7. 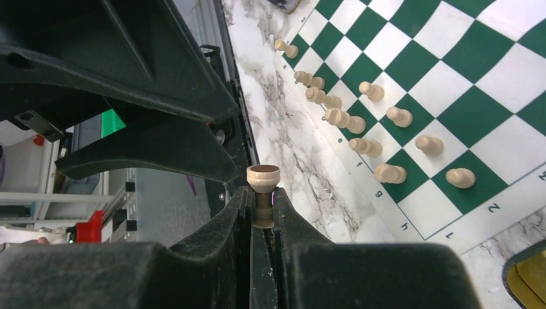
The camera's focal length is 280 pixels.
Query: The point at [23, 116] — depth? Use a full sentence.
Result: Looking through the camera, the point at [23, 116] is about 0.155 m away.
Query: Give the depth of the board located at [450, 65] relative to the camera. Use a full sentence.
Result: The distance between the camera and the board located at [450, 65] comes out to 0.235 m.
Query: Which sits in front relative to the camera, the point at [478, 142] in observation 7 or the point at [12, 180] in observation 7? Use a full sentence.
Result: Of the point at [478, 142] in observation 7 and the point at [12, 180] in observation 7, the one in front from the camera's view is the point at [478, 142] in observation 7.
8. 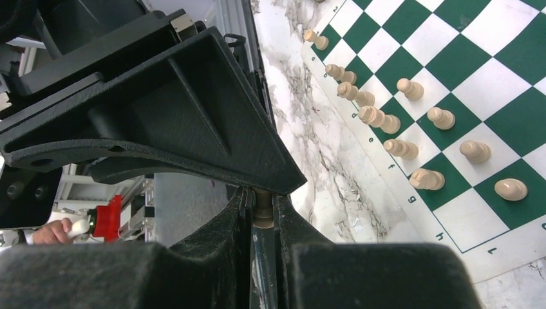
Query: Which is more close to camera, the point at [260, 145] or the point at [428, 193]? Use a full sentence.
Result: The nearer to the camera, of the point at [260, 145] and the point at [428, 193], is the point at [260, 145].
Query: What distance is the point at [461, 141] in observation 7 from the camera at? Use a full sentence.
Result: Seen from the camera, the point at [461, 141] in observation 7 lies at a depth of 0.222 m.
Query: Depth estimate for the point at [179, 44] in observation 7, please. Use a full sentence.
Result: The estimated depth of the point at [179, 44] in observation 7 from the camera is 0.120 m.
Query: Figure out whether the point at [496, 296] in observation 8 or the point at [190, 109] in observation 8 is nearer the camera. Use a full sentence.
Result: Between the point at [496, 296] in observation 8 and the point at [190, 109] in observation 8, the nearer to the camera turns out to be the point at [190, 109] in observation 8.
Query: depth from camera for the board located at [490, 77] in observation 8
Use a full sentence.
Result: The board located at [490, 77] in observation 8 is at a depth of 0.217 m.
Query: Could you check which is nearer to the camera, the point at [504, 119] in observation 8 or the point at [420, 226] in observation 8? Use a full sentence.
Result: Looking at the point at [504, 119] in observation 8 and the point at [420, 226] in observation 8, the camera sits closer to the point at [504, 119] in observation 8.
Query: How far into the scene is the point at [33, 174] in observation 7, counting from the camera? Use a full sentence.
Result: The point at [33, 174] in observation 7 appears at a camera distance of 2.179 m.
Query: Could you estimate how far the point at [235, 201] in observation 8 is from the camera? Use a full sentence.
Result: From the lens, the point at [235, 201] in observation 8 is about 0.116 m away.
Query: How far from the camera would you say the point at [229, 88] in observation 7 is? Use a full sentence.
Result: The depth at the point at [229, 88] in observation 7 is 0.498 m.
